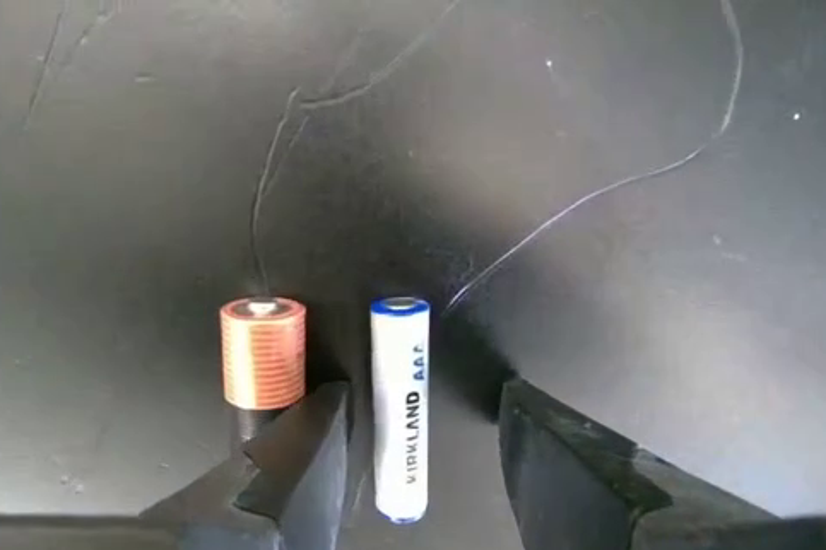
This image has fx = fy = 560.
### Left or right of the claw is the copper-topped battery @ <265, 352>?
left

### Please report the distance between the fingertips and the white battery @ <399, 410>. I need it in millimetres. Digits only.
16

